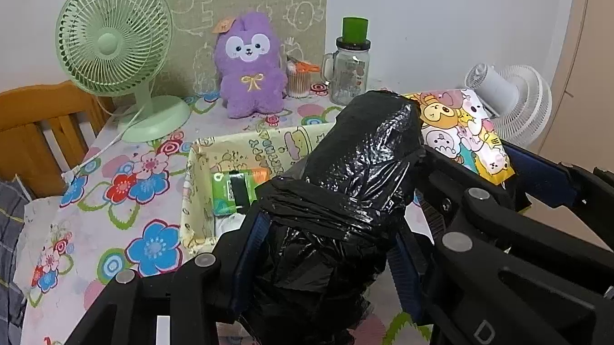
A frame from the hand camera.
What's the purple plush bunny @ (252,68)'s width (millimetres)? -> 130
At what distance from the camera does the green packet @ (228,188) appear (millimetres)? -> 313
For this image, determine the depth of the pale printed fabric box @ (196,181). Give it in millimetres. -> 271
